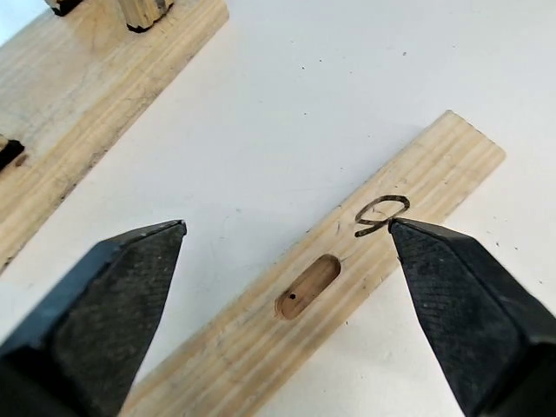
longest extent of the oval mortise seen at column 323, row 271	0.034 m.
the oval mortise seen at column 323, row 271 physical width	0.011 m.
